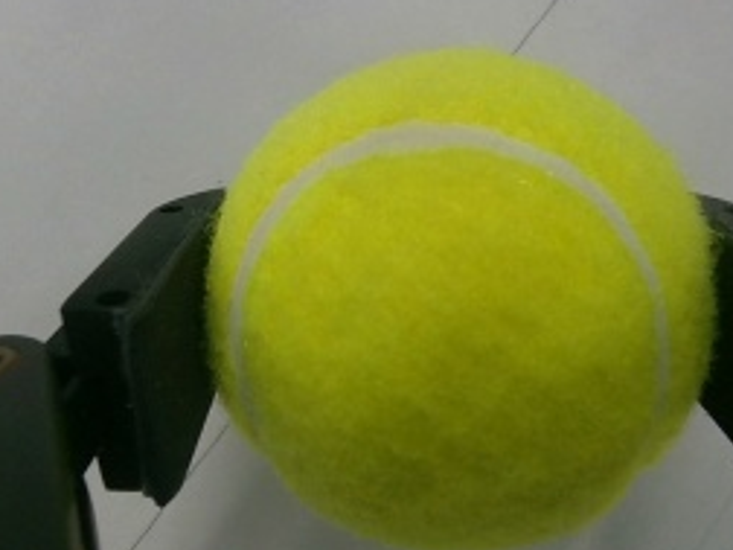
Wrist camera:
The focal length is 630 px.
Question: Seen from the camera, which is farther off, point (79, 36) or the tennis ball at pixel (461, 295)?
Answer: Point (79, 36).

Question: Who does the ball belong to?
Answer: I can't tell from the photo who owns it.

Question: Which one's nearer, point (356, 280) or point (45, 97)?
Answer: Point (356, 280).

Question: what is distance of point (621, 481) to the camera
Answer: About 0.080 m.

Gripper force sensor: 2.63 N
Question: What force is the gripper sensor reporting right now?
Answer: The gripper force sensor reads 2.63 N.

Question: Checking: how far is point (431, 24) from my camera right now?
Answer: About 0.143 m.

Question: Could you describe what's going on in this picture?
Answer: A fuzzy yellow-green tennis ball with a curved white seam sits between the two dark fingers of a gripper. Behind it is a plain, light grey surface with a thin dark line running diagonally across it.

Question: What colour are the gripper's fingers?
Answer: Black.

